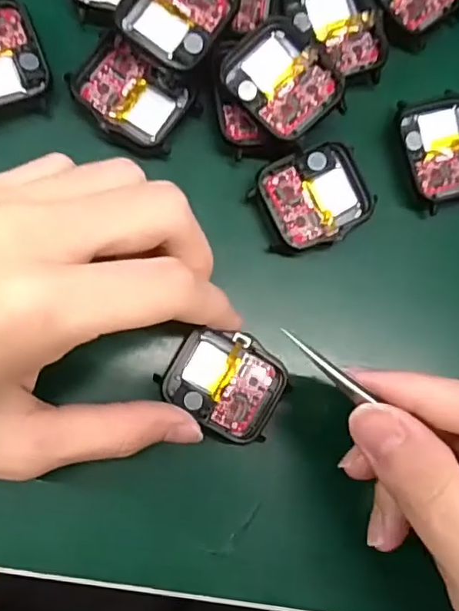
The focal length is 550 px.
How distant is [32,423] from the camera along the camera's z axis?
0.548 ft

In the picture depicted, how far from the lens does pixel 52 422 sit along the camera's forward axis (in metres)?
0.17

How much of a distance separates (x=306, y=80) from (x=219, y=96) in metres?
0.03

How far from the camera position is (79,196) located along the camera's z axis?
0.546 feet

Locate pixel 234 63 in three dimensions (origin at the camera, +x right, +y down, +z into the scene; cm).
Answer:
(0.1, -9.3, 22.3)

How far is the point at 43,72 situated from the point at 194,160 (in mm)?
66

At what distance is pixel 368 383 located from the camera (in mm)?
177

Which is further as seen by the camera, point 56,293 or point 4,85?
point 4,85

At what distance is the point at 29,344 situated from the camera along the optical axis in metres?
0.15

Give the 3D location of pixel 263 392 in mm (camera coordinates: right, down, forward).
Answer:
(13, 35, 213)

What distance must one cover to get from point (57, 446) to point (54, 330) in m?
0.05

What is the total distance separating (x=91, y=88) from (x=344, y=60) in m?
0.10

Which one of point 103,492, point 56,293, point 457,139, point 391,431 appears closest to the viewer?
point 56,293

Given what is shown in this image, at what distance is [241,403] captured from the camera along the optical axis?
21.1 centimetres

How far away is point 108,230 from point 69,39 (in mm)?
113

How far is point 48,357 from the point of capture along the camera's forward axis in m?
0.15

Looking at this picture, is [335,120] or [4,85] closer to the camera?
[4,85]

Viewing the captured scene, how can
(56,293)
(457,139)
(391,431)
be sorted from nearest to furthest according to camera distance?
(56,293) → (391,431) → (457,139)

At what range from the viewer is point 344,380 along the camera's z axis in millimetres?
176

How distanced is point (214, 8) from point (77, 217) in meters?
0.12

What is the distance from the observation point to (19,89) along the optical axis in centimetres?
21.8

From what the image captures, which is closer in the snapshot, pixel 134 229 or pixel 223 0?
pixel 134 229

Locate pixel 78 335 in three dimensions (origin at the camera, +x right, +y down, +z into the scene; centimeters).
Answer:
(-4.4, 0.9, 15.5)
